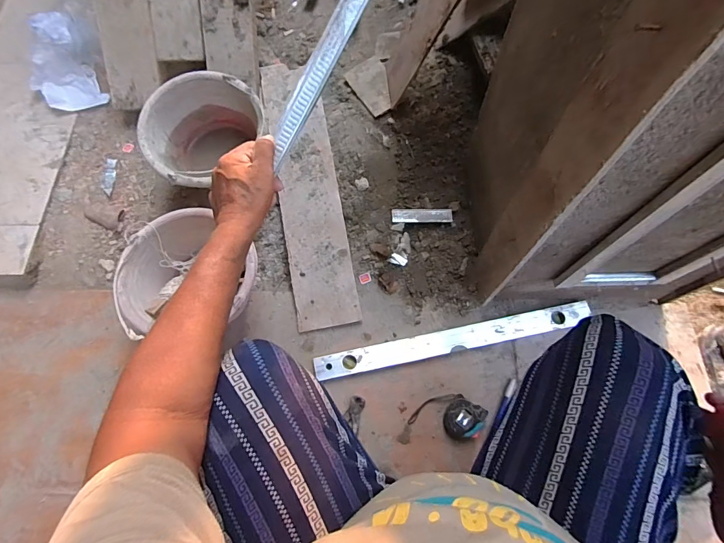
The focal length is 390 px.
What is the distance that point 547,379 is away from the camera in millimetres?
467

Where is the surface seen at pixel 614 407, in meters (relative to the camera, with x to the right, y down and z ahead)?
(0.262, 0.141, 0.401)

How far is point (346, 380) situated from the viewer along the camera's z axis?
77.2cm

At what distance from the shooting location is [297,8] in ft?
3.58

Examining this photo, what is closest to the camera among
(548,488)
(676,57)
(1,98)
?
(676,57)

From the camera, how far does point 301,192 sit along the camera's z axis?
86.4 centimetres

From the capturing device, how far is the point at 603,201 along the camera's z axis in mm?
469

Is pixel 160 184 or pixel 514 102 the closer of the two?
pixel 514 102

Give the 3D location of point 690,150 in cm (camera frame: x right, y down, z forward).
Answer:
(32.1, -11.9, 37.6)

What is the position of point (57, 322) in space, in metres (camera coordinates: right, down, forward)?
(-0.663, 0.111, 0.838)

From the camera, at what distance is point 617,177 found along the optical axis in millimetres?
421

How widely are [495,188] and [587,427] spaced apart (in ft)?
1.47

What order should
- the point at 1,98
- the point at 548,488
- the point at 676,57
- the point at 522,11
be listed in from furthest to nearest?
the point at 1,98 > the point at 522,11 > the point at 548,488 > the point at 676,57

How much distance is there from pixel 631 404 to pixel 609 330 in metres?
0.08

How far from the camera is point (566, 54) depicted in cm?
45.5

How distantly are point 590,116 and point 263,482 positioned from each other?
494 mm

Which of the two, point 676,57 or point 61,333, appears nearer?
point 676,57

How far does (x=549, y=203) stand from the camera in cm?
49.1

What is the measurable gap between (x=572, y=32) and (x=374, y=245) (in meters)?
0.51

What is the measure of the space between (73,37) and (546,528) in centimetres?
136.1

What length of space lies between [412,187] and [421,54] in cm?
27.2

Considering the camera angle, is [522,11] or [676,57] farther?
[522,11]

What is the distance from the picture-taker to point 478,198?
837 millimetres
